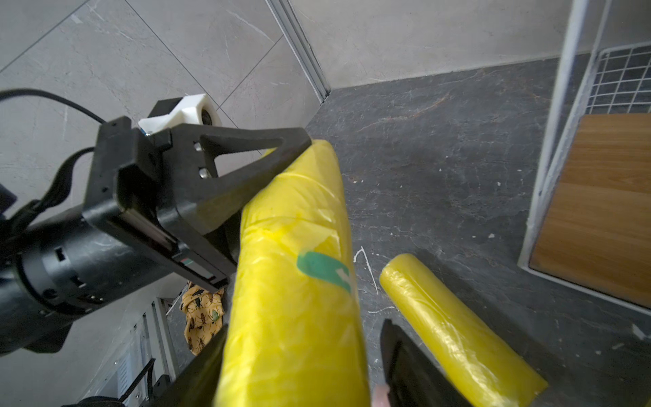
farther object (the loose yellow roll at pixel (458, 335) | point (113, 29)) ... point (113, 29)
camera depth of point (468, 312) (centimetres) ... 20.5
point (251, 16) camera depth (centimetres) ... 56.4
camera-to-point (511, 349) distance (centimetres) ... 18.3
point (387, 250) vs point (189, 241) farther ... point (387, 250)
point (189, 241) → the loose yellow roll at pixel (458, 335) length (centimetres) ... 21.7
point (551, 226) camera range (centimetres) ... 22.2
